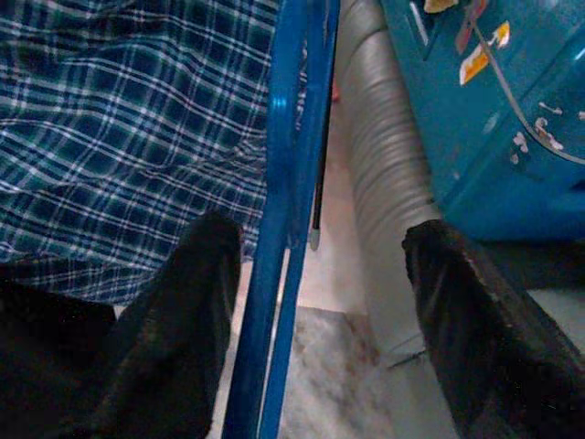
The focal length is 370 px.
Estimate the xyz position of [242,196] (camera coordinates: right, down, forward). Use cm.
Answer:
(-4.1, -1.7, 28.9)

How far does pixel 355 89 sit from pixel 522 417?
2.087 ft

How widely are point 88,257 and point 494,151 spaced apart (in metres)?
0.328

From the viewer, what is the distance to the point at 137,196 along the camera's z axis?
24.4 centimetres

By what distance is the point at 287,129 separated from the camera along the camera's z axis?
0.090 meters

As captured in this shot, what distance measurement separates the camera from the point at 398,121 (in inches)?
20.21

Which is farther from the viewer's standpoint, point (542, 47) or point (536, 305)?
point (542, 47)

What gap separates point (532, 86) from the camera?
0.268m

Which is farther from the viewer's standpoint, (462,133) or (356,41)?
(356,41)

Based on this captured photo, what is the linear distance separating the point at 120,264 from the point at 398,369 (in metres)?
0.533

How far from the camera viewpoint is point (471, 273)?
70mm

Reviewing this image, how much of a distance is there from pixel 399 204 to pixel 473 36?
20.6 centimetres

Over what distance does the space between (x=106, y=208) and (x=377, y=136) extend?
41.0 centimetres

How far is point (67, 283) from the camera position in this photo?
0.984 feet

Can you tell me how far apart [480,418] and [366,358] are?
2.425 ft

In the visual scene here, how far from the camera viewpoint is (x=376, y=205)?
533 millimetres

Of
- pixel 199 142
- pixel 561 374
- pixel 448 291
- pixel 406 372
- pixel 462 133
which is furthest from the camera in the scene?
pixel 406 372

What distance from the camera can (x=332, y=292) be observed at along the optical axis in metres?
0.815

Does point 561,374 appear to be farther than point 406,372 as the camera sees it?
No

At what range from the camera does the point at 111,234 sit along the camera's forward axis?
0.803 ft

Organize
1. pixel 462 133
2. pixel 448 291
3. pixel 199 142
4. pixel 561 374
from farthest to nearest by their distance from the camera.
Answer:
pixel 462 133 → pixel 199 142 → pixel 448 291 → pixel 561 374

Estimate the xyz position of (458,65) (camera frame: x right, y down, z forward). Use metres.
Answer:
(0.165, -0.153, 0.367)

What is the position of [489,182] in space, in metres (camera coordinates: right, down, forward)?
(0.174, -0.031, 0.326)
